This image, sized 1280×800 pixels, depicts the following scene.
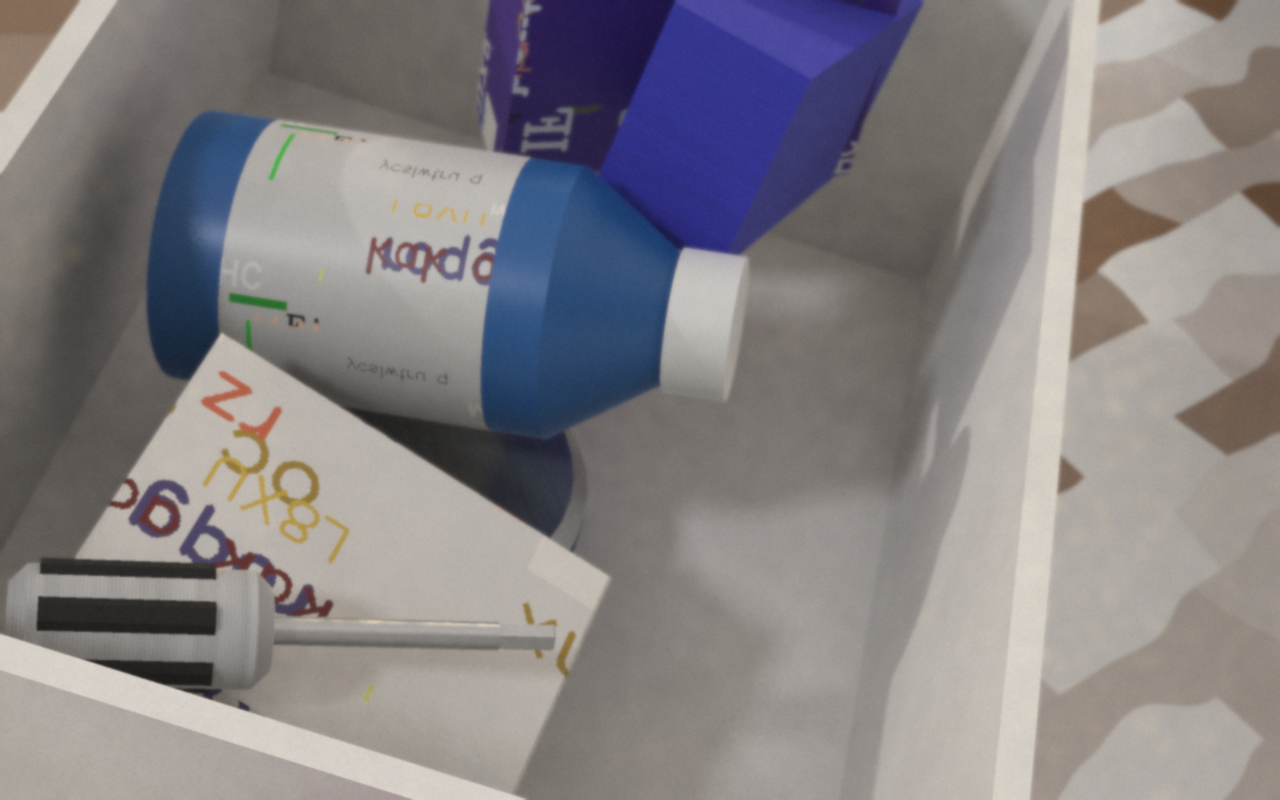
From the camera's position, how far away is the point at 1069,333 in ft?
1.426

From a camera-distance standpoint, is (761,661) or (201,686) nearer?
(201,686)

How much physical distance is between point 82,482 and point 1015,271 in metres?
0.210

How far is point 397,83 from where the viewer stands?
611 millimetres

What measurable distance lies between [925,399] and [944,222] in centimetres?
7.4

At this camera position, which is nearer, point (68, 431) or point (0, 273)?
point (0, 273)

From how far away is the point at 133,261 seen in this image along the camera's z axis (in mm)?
524

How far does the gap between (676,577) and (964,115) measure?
14.8 centimetres

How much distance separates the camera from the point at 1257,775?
0.530 meters

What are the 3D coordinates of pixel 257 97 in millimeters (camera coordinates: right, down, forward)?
(-103, -81, 609)

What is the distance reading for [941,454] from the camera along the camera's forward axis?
50.2cm

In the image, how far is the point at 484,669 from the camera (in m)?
0.422

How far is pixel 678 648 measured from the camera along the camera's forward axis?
511mm

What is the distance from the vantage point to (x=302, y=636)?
1.277 ft

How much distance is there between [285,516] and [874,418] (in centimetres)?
20.4

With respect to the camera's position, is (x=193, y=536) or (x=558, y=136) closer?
(x=193, y=536)

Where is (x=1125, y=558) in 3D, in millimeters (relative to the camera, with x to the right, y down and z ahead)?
(122, 40, 570)
